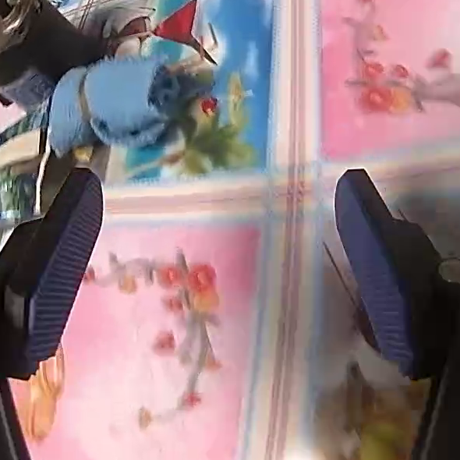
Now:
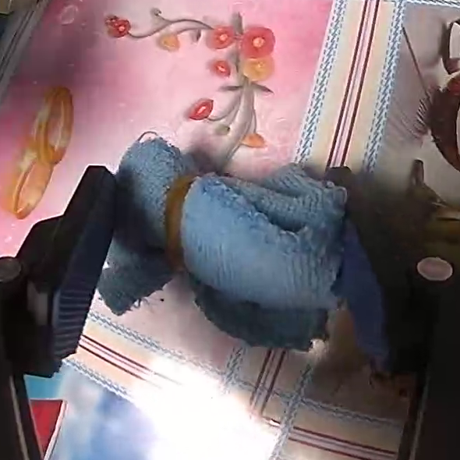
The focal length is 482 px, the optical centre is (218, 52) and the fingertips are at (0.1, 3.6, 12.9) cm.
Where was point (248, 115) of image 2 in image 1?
[204, 343]
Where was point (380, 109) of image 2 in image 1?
[315, 322]
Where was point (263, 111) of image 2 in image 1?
[215, 338]
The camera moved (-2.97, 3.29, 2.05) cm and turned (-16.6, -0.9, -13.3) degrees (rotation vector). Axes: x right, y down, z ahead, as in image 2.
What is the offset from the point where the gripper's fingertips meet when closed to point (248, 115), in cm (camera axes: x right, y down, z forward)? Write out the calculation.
In image 1: (204, 343)
Lens distortion: too large to triangulate
Depth by eye ≈ 14.7 cm
Right of the camera = (x − centre x) × depth ÷ focal length = (248 − 218) × 14.7 ÷ 482 = 0.9 cm
Down from the camera = (y − centre y) × depth ÷ focal length = (115 − 52) × 14.7 ÷ 482 = 1.9 cm
Offset = (right, down, depth) − fingertips = (0.9, 1.9, 14.7) − (0.1, 3.6, 12.9) = (0.8, -1.7, 1.8) cm
Between the fingers? no
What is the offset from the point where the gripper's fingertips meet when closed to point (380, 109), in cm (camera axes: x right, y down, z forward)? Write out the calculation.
In image 1: (315, 322)
Lens distortion: noticeable, but triangulation still works here
With the camera's turn undone = (315, 322) rotated by (16.6, 0.9, 13.3) degrees = (269, 175)
Disparity in x = 269 − 380 = -111 px
Pixels from centre = 269 − 218 = 51 px
Depth = (focal length × move right − pixels from centre × move ahead) ÷ disparity = (482 × (-2.97) − 51 × 2.05) ÷ (-111) = (-1431.54 − 104.55) ÷ (-111) = -1536.09 ÷ (-111) = 13.8 cm
Right of the camera ≈ 4.9 cm
Down from the camera ≈ 1.7 cm
Offset = (right, down, depth) − fingertips = (4.9, 1.7, 13.8) − (0.1, 3.6, 12.9) = (4.8, -1.9, 0.9) cm
Between the fingers? maybe
